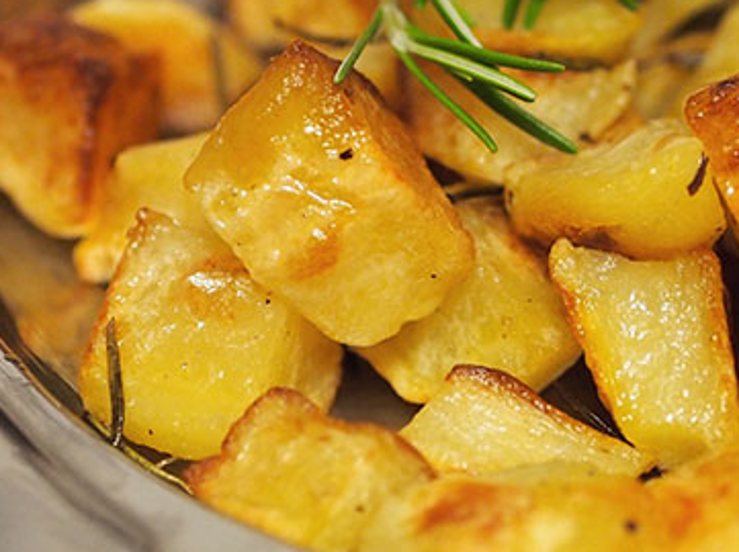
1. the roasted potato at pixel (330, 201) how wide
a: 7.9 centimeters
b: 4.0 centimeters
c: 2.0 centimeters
c
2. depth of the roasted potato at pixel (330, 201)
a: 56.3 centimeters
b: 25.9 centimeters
b
